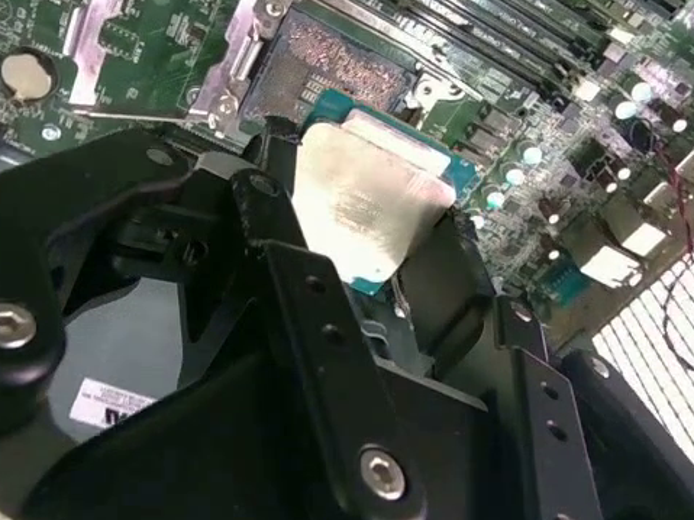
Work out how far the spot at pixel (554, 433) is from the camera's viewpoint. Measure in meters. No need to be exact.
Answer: 0.09 m.
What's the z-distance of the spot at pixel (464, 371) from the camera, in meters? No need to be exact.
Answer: That's 0.11 m.
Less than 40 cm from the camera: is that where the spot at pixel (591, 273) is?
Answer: Yes.
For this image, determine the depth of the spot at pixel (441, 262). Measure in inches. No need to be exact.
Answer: Depth: 6 in.
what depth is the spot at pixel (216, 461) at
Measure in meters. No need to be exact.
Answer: It's about 0.06 m away.
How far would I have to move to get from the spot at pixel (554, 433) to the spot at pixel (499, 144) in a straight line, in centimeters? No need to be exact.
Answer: About 19 cm.
